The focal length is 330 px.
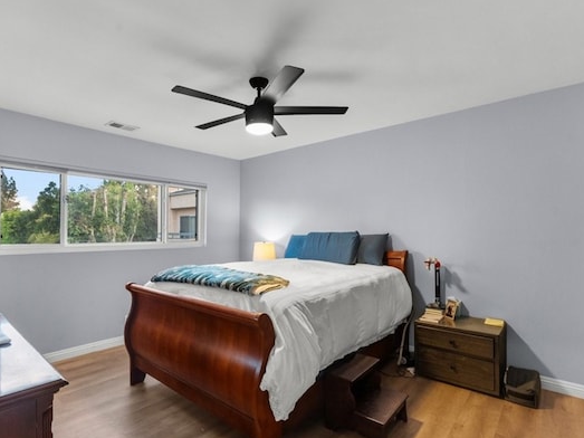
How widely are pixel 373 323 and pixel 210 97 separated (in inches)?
77.6

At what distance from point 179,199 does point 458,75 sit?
3294 millimetres

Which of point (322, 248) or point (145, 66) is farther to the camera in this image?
point (322, 248)

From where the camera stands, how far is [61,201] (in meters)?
3.14

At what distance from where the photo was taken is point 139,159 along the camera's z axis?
3.67 metres

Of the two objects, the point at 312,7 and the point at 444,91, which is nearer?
the point at 312,7

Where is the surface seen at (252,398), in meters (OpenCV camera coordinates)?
(-0.20, 0.90, 1.60)

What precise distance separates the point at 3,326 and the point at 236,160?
12.4ft

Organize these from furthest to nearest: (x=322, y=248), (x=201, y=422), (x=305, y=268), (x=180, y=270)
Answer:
(x=322, y=248)
(x=305, y=268)
(x=180, y=270)
(x=201, y=422)

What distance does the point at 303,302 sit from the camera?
6.17 feet

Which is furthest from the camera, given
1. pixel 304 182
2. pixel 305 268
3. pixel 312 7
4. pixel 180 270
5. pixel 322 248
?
pixel 304 182

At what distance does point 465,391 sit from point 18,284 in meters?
3.88

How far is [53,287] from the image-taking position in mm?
2952

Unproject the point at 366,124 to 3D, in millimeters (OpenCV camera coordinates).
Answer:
(756, -968, 3443)

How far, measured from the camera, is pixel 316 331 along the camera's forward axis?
1.89 meters

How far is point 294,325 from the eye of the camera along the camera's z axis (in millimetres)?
1744

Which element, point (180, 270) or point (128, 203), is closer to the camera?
point (180, 270)

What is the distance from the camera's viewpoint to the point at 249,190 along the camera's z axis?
4.82 meters

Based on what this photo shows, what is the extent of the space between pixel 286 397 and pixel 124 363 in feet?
6.88

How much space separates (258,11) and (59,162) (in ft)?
8.43

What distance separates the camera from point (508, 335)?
2828mm

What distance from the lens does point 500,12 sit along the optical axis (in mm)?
1742

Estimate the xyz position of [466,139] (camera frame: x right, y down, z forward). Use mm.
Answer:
(1554, -715, 3082)
